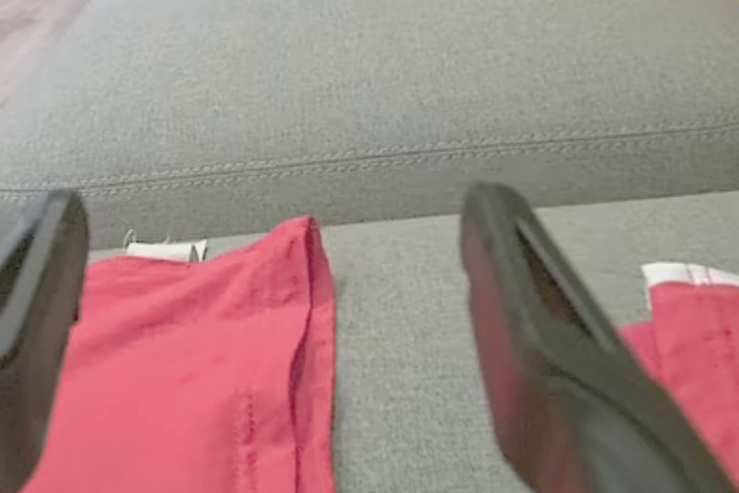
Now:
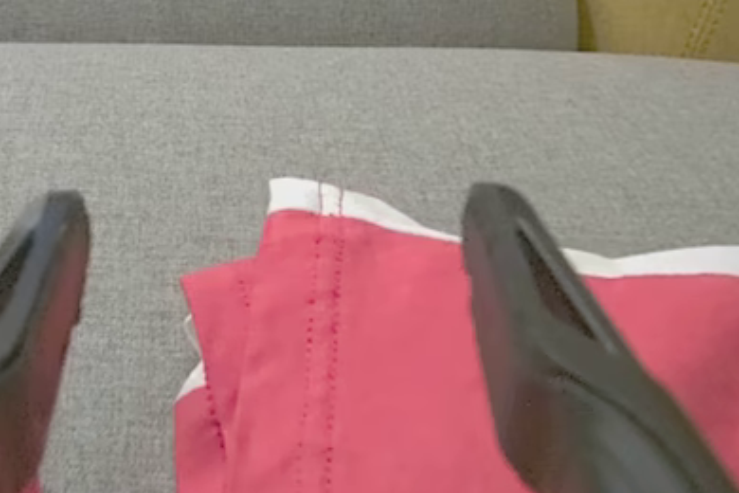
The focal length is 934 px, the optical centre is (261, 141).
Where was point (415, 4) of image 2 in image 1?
[698, 166]
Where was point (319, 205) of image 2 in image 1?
[690, 277]
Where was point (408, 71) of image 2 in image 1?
[716, 205]
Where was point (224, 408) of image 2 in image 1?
hidden
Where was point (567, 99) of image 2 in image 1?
out of view
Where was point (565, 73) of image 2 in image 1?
out of view
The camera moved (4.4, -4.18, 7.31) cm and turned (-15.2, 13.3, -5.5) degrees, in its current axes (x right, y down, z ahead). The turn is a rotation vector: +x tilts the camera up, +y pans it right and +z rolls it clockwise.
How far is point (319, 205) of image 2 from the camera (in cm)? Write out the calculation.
Match in image 1: (690, 277)
Lens distortion: small
Without the rotation = (690, 277) rotated by (15.2, -13.3, 5.5) degrees = (444, 54)
Disparity in y = 54 - 205 = -151 px
Pixels from centre = 54 - 141 = -87 px
Depth = (focal length * move down - pixels from centre * move ahead) / disparity = (934 * (-4.18) - (-87) * 7.31) / (-151) = (-3904.12 - (-635.97)) / (-151) = -3268.15 / (-151) = 21.6 cm
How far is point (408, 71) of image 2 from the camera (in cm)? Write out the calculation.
Match in image 1: (716, 205)
Lens distortion: small
Without the rotation = (716, 205) rotated by (15.2, -13.3, 5.5) degrees = (478, -10)
Disparity in y = -10 - 71 = -81 px
Pixels from centre = -10 - 141 = -151 px
Depth = (focal length * move down - pixels from centre * move ahead) / disparity = (934 * (-4.18) - (-151) * 7.31) / (-81) = (-3904.12 - (-1103.81)) / (-81) = -2800.31 / (-81) = 34.6 cm
